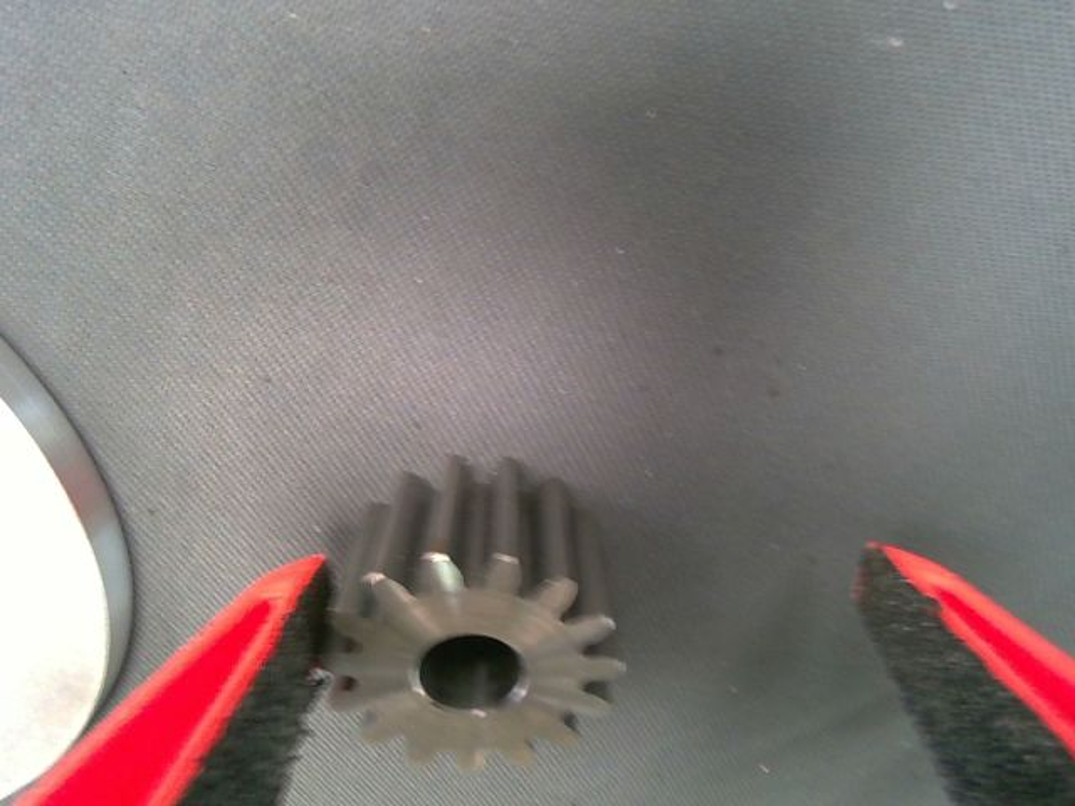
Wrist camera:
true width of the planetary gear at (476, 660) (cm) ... 3.4
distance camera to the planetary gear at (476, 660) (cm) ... 8.6
